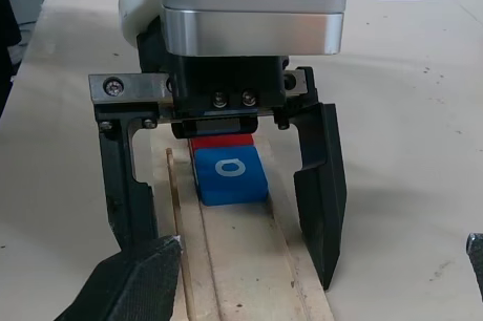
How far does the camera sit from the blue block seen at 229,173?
Close to 19.2 centimeters.
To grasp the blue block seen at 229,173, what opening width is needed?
roughly 3.1 centimeters
